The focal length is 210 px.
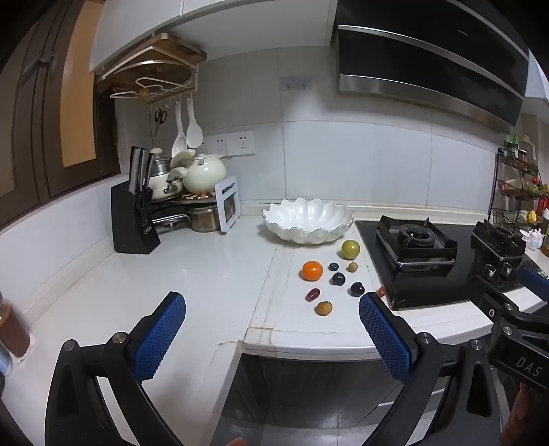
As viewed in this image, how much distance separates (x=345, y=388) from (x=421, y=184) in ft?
2.488

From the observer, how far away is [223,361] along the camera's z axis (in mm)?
268

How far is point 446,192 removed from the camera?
2.135 feet

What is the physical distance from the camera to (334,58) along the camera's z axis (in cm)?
53.4

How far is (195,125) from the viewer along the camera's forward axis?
628 millimetres

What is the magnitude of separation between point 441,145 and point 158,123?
110.8 centimetres

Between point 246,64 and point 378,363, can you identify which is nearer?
point 378,363

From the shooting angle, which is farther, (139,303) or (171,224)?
(171,224)

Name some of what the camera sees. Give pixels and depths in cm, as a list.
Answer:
- green round fruit (350, 249): 48.8 cm

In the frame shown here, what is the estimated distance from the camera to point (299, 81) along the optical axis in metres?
0.600

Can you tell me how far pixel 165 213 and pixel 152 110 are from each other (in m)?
0.422

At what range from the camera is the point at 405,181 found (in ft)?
2.230

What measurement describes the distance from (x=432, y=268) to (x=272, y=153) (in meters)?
0.640

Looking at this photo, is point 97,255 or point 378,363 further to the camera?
point 97,255

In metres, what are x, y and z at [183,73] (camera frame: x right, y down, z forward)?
(-0.272, -0.488, 0.466)

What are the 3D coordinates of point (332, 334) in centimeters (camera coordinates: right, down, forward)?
(9.9, 16.6, 30.6)

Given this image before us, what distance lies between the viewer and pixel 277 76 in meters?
0.603

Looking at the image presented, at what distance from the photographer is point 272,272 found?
48.0cm
